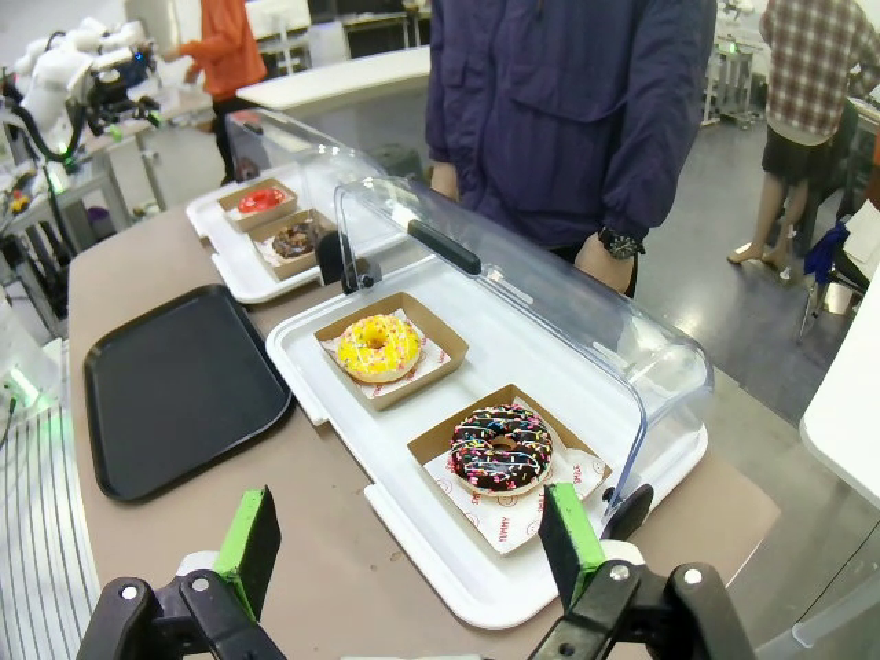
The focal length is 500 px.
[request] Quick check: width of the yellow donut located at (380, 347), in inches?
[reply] 3.7 inches
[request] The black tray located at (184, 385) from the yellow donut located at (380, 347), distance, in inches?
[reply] 10.4 inches
